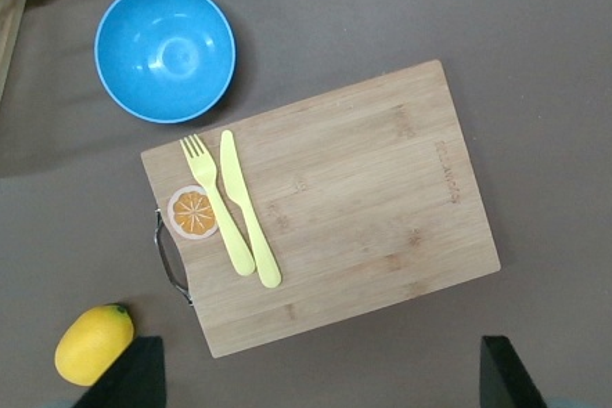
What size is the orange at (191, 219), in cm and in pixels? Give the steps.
True span ≈ 5.6 cm
Edge pixels: (180, 188), (199, 238)
Span in the image = √((199 - 180)² + (238 - 188)²) = 53 px
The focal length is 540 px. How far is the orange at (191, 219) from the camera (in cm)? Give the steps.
Distance from the camera = focal length × true span / span in the image = 540 × 5.6 / 53 = 57.1 cm
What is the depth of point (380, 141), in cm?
55.9
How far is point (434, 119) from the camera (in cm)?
55.9
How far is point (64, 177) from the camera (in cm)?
56.9
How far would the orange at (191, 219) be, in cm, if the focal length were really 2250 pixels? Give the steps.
Distance from the camera = focal length × true span / span in the image = 2250 × 5.6 / 53 = 237.7 cm
